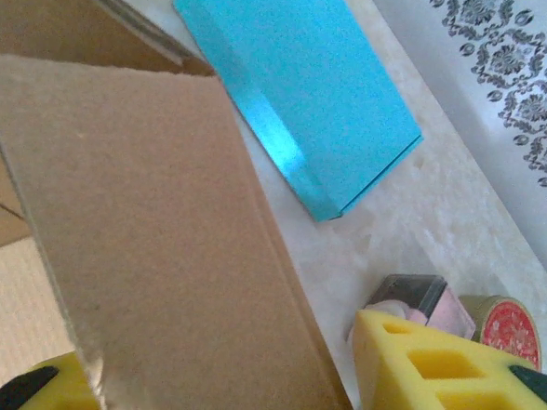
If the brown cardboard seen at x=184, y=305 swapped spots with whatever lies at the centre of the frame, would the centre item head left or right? left
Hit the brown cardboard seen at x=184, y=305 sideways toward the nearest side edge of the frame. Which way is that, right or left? left
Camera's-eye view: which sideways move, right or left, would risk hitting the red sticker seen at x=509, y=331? right
